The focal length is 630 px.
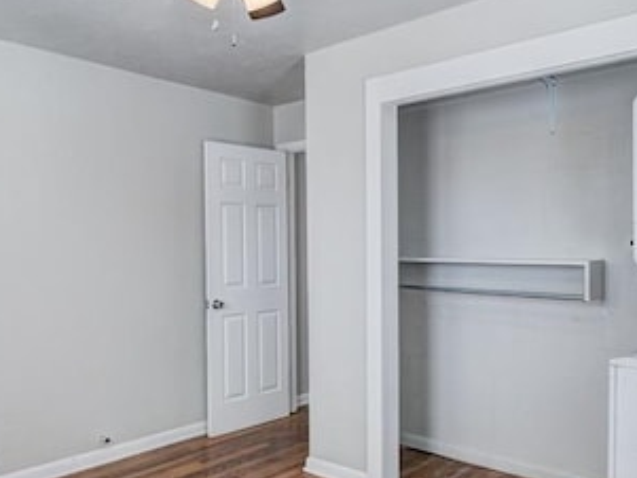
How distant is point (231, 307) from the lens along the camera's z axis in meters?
4.64

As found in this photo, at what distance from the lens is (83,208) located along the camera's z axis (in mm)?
3846

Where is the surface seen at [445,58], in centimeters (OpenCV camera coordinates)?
(62, -89, 324)

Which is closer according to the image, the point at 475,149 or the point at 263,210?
the point at 475,149

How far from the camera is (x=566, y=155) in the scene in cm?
365

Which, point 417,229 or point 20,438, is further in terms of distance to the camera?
point 417,229

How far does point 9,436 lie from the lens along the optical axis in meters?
3.41

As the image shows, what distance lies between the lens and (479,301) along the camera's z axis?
397cm

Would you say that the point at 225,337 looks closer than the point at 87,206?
No

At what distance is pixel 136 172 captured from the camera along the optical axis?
163 inches

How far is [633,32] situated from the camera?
266 cm

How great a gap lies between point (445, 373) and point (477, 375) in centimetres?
22

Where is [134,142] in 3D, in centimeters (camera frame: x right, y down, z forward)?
(-123, -63, 414)

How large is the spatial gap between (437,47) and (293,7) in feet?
2.48

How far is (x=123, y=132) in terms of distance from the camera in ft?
13.4

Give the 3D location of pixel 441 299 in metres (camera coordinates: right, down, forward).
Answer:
(0.79, 0.40, 4.15)

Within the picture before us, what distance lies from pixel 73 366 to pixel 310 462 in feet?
5.12

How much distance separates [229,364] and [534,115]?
8.68 feet

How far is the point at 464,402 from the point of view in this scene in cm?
400

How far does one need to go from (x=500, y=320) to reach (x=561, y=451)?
2.63 feet

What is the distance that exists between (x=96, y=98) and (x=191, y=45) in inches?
30.8
